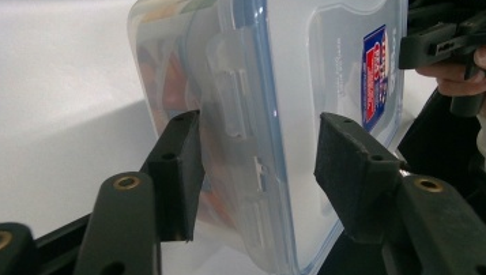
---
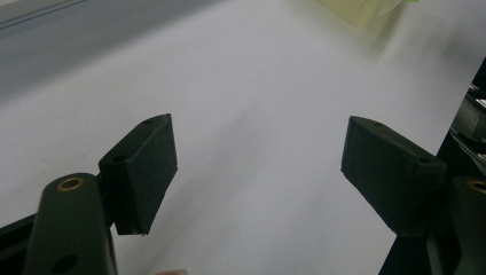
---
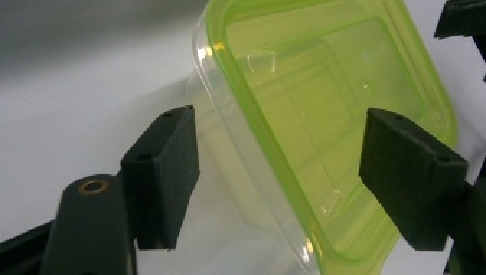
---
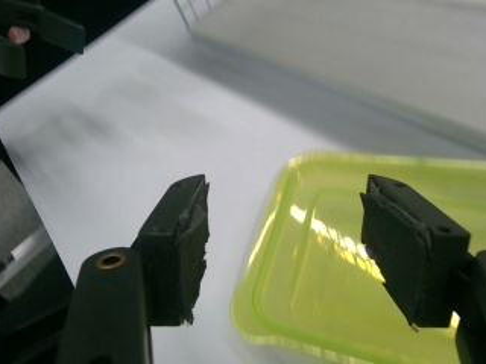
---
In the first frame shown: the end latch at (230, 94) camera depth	10.8 centimeters
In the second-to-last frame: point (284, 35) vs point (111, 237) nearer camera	point (111, 237)
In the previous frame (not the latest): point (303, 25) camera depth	20.1 centimeters
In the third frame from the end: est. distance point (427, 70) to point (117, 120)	30.6 centimeters
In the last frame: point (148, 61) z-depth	44.0 centimeters
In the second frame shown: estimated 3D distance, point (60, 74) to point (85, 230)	14.2 centimeters
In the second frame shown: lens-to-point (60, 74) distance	15.5 centimeters
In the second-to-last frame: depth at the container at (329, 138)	19.0 centimeters
